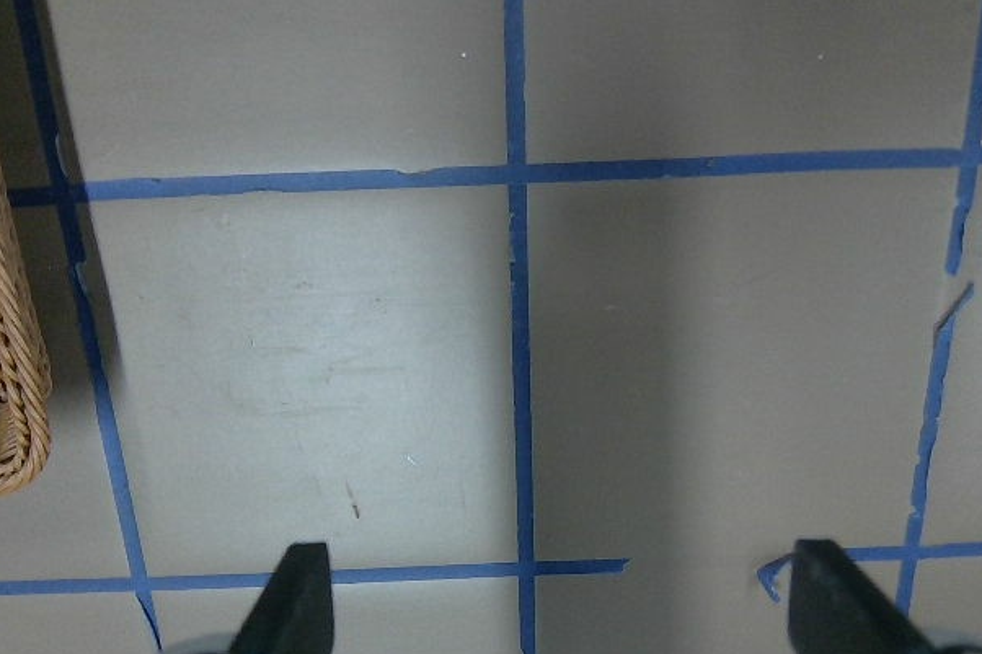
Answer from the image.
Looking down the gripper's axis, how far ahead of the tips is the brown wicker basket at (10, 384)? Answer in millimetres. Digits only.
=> 205
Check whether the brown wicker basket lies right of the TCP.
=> No
